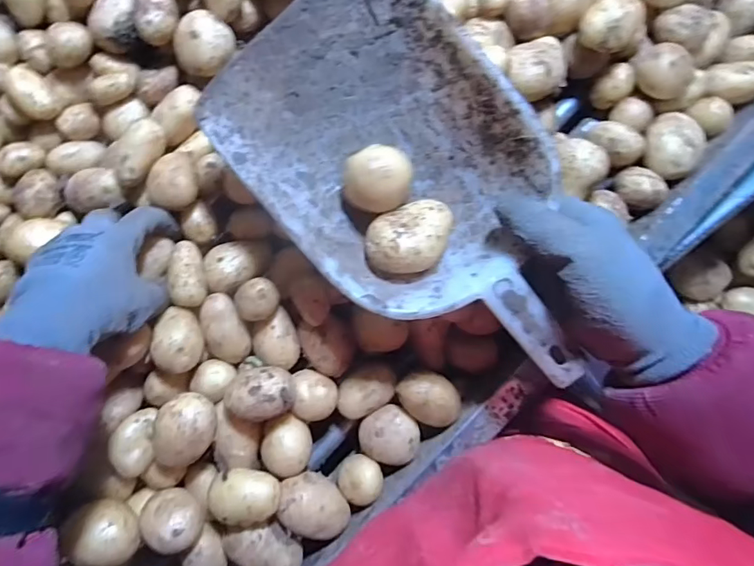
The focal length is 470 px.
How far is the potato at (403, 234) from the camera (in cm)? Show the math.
Edge pixels: (364, 238), (449, 238)
Actual size ≈ 6.5 cm
Apparent size = 449 - 364 = 85 px
Depth = focal length * actual size / apparent size = 470 * 6.5 / 85 = 35.9 cm
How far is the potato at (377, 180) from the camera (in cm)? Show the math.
Edge pixels: (375, 144), (375, 216)
Actual size ≈ 5.5 cm
Apparent size = 216 - 144 = 72 px
Depth = focal length * actual size / apparent size = 470 * 5.5 / 72 = 35.9 cm
